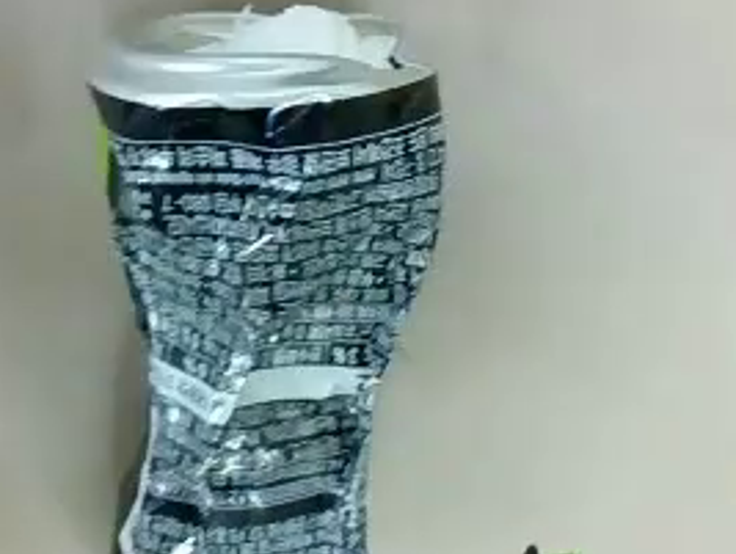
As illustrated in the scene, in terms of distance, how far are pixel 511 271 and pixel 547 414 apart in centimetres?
3.8

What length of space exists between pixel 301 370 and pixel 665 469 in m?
0.121

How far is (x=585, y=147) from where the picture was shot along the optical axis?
0.207 meters

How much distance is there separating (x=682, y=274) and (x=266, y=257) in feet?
0.373

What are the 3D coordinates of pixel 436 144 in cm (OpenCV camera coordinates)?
(1.1, -2.1, 15.8)

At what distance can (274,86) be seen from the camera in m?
0.141

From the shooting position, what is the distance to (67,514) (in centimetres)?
21.7

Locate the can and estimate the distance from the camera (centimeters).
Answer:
(266, 414), 17.0 centimeters

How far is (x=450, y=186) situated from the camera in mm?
205

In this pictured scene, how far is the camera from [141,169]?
14.6 centimetres

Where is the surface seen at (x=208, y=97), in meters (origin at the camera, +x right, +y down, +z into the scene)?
(-0.022, -0.026, 0.140)

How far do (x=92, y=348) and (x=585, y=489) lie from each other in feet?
0.407

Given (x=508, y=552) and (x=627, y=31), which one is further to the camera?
(x=508, y=552)

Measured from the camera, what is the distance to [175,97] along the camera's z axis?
0.141 meters

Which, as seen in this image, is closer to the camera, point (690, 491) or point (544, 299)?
point (544, 299)

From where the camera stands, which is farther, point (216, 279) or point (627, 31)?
point (627, 31)

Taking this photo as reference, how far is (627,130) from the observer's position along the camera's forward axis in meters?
0.207

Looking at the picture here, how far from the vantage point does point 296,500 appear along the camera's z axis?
178mm
